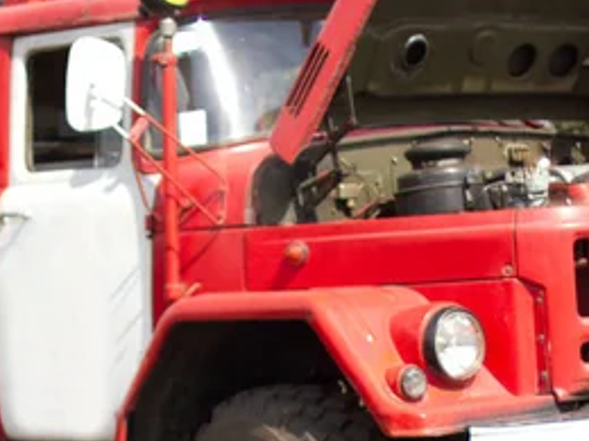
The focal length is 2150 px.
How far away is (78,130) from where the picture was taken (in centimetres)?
718

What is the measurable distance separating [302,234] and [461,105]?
108 centimetres

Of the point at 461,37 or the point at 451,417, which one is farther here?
the point at 461,37

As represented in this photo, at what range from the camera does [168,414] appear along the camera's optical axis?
22.8ft

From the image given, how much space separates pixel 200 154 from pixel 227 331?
2.32 feet

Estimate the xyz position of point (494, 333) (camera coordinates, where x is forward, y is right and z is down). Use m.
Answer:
(6.12, 0.57, 0.32)

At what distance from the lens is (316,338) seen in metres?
6.64

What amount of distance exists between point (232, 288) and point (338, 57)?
2.70ft

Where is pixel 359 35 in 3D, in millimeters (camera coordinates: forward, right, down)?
(6627, 198, -570)

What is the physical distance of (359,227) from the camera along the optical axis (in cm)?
647

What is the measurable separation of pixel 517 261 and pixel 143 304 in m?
1.55

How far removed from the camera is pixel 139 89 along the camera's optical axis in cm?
720

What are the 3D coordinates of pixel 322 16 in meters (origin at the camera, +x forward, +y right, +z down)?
(7.55, 0.10, -0.71)

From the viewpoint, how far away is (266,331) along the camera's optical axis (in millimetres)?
6814

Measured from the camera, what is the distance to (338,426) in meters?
6.23

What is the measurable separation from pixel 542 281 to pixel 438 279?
1.13 feet

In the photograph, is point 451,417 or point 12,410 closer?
point 451,417

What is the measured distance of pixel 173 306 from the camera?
6.62 m

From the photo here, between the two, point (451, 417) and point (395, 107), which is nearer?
point (451, 417)

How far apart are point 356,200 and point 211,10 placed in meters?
0.84

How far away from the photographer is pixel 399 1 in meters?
6.88
